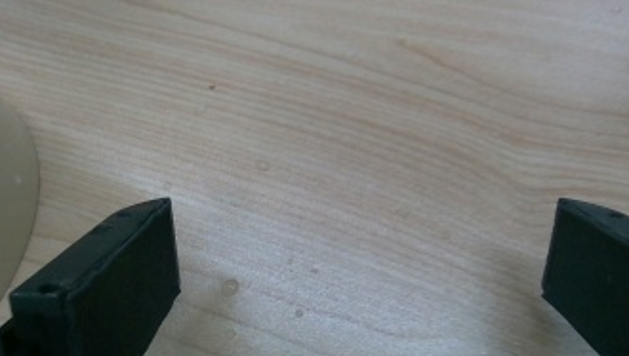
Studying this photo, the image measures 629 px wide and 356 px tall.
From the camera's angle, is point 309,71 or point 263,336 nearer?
point 263,336

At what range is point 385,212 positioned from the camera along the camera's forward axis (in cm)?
11.8

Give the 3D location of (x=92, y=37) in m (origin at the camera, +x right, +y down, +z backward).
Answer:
(-0.086, -0.055, -0.163)

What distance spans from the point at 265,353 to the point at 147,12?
5.48 inches

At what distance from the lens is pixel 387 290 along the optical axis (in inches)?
4.22

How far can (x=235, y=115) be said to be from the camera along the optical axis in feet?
0.456

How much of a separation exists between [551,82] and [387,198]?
0.234 ft

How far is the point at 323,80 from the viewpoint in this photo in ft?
0.472

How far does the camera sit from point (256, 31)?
0.158 meters

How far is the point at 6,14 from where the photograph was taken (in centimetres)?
17.3

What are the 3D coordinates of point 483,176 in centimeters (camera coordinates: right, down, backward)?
(5.0, -0.1, -12.2)

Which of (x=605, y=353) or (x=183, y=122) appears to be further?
(x=183, y=122)

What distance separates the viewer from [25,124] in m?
0.143

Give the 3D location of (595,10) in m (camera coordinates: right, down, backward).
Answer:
(0.105, -0.063, -0.152)

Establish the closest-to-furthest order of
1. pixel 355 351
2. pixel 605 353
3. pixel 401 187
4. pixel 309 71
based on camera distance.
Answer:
pixel 605 353 → pixel 355 351 → pixel 401 187 → pixel 309 71

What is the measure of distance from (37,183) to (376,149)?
105 mm

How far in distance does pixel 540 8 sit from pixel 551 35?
1.4 cm

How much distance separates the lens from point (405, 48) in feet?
0.487

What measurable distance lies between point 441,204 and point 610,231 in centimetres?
4.9

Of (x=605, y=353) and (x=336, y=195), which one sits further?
(x=336, y=195)

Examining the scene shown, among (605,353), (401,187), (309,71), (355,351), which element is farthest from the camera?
(309,71)

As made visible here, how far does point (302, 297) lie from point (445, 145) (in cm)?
6.3

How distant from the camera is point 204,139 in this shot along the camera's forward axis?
0.443 ft
